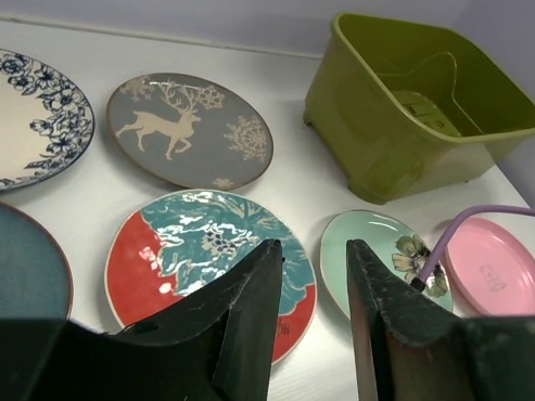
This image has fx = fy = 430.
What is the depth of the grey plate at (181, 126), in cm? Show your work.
Real size ≈ 20.9 cm
Edges: (108, 101), (269, 161)
Size in pixels = √((269 - 108)² + (161 - 101)²) = 172 px
Depth = focal length · real size / size in pixels = 430 · 20.9 / 172 = 52.2 cm
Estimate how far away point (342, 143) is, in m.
0.63
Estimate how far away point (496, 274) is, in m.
0.66
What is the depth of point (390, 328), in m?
0.07
